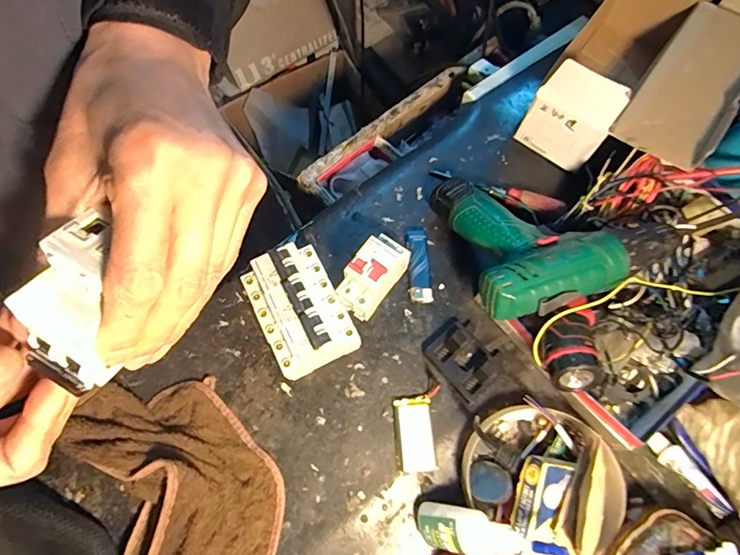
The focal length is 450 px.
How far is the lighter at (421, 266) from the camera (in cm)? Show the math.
Opposite edges: (414, 228), (422, 304)
Physical size ≈ 8.1 cm
Apparent size = √((422 − 414)² + (304 − 228)²) = 76 px
Distance from the camera = focal length × physical size / apparent size = 450 × 8.1 / 76 = 48.0 cm
